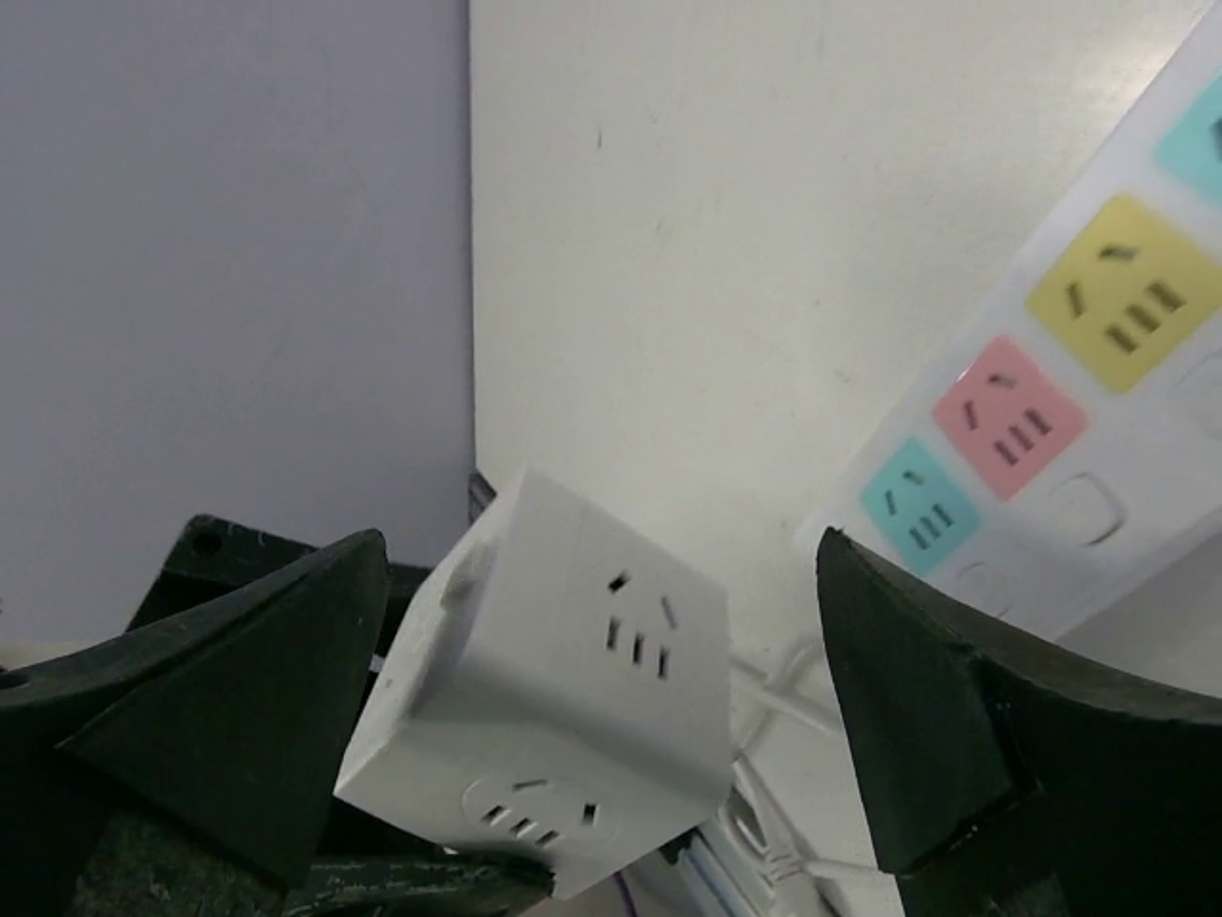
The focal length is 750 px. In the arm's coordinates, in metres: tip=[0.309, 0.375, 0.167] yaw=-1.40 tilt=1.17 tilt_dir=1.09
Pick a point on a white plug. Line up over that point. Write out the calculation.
White plug: at (545, 721)
Going straight down, the gripper lands at: (599, 547)
Error right in the picture ≈ 0.021 m, ignoring height (the point only appears left of the landing spot because of the viewpoint)
Error up in the picture ≈ -0.021 m
Picture right, in the arm's axes = (cos(yaw), sin(yaw)) = (cos(-1.40), sin(-1.40)) = (0.170, -0.985)
Picture up, in the arm's axes = (-sin(yaw), cos(yaw)) = (0.985, 0.170)
Move = error right * picture right + error up * picture up = 0.021 * (0.170, -0.985) + (-0.021) * (0.985, 0.170) = (-0.017, -0.024) m
Goal = tip + move = (0.309, 0.375) + (-0.017, -0.024) = (0.292, 0.351) m
Distance to move = sqrt((-0.017)^2 + (-0.024)^2) = 0.029 m
Already lined up (within 0.02 m)? 0.029 >= 0.02, so no
